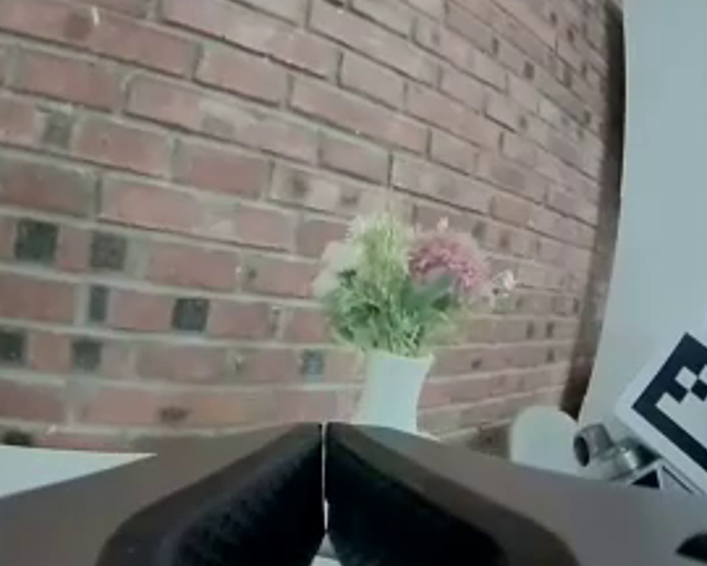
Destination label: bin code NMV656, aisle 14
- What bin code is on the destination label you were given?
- NMV656
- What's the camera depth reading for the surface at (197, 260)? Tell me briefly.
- About 0.449 m from the camera.
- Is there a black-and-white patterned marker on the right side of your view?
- Yes, there is a black-and-white patterned marker on the right.
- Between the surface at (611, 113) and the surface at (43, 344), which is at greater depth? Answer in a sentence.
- That's the surface at (611, 113).
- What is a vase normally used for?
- Holding and displaying flowers
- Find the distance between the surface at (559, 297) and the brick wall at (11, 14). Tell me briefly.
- roughly 1.146 m
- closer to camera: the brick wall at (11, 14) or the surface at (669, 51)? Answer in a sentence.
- That would be the brick wall at (11, 14).
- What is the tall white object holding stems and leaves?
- A white vase
